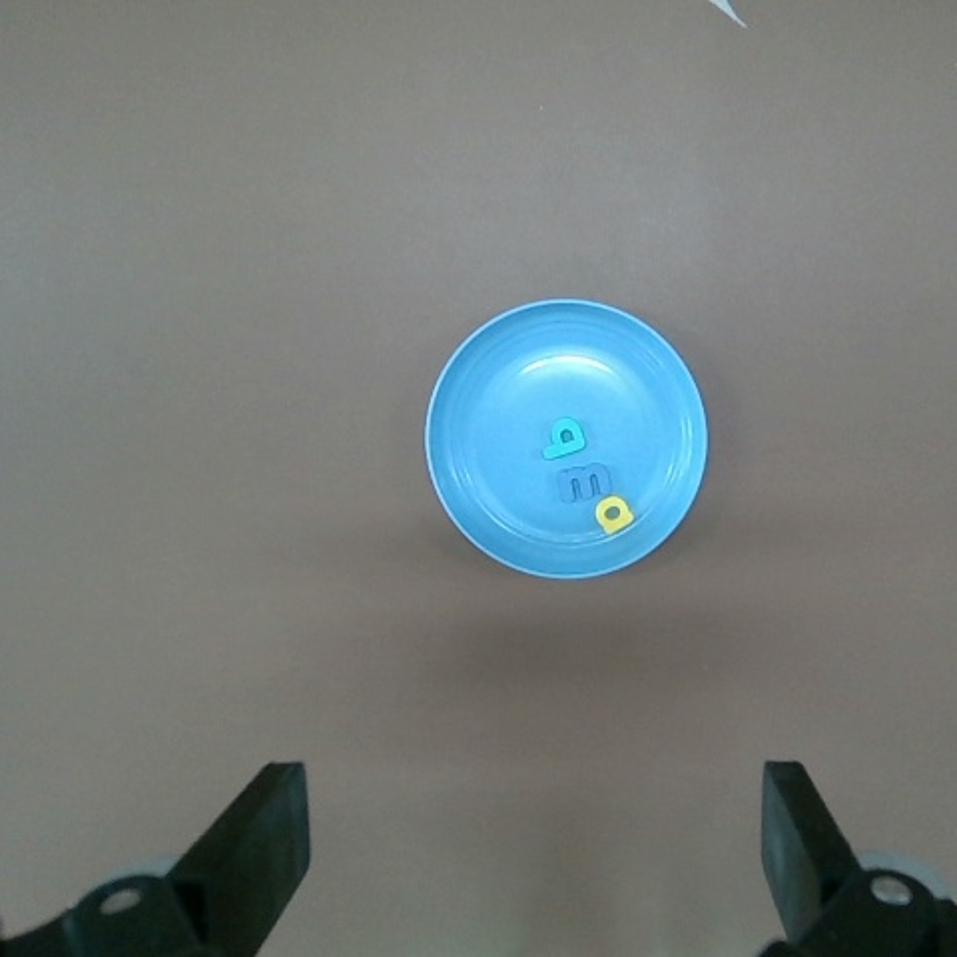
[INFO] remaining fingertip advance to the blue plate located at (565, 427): 39.8 cm.
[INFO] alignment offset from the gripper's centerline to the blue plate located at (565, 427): 0.6 cm left and 7.0 cm up.
